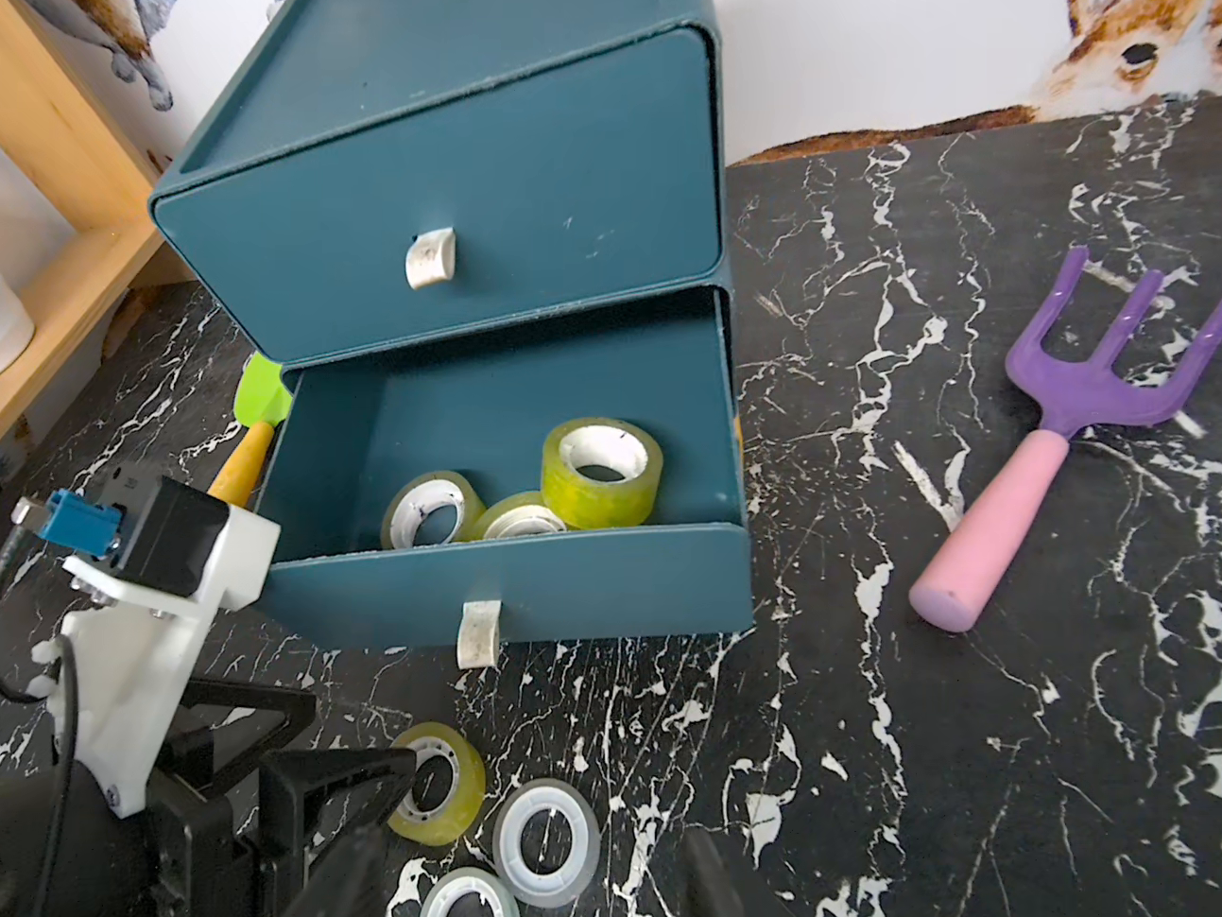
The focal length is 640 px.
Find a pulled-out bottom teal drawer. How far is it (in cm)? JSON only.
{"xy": [453, 406], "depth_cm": 32.0}
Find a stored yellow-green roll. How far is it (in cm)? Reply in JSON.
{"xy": [592, 504], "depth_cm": 23.6}
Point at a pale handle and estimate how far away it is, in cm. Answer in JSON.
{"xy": [956, 582], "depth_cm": 26.2}
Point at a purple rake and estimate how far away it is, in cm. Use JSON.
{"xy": [1083, 397], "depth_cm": 30.2}
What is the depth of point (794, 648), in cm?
29.3
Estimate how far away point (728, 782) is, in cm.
27.2
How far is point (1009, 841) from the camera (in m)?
0.233
